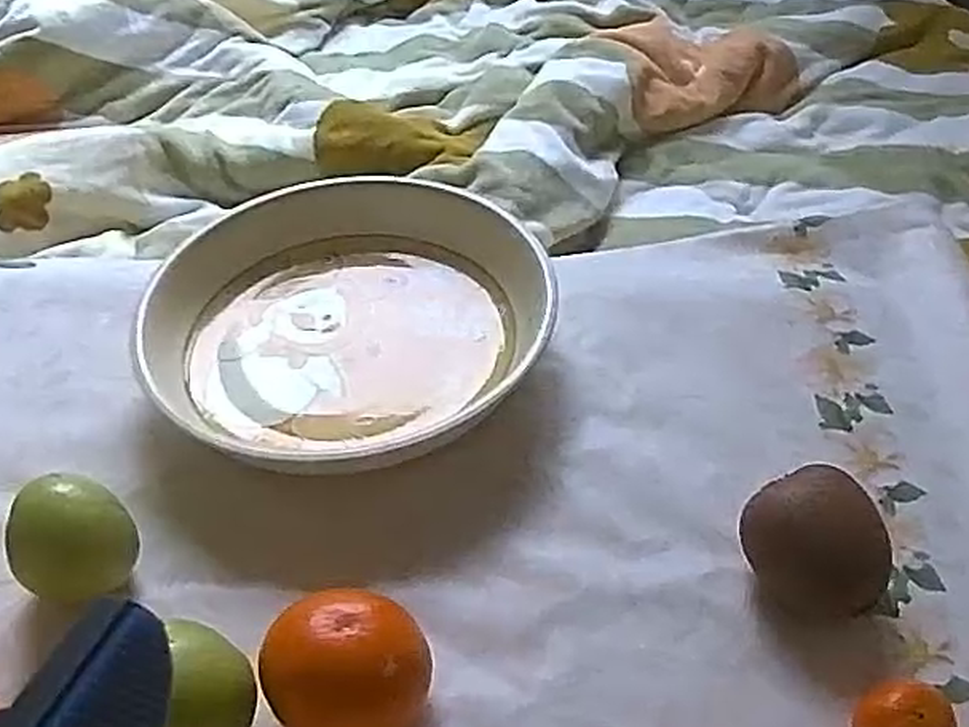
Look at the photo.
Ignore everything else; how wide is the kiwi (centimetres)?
approximately 5.2 cm
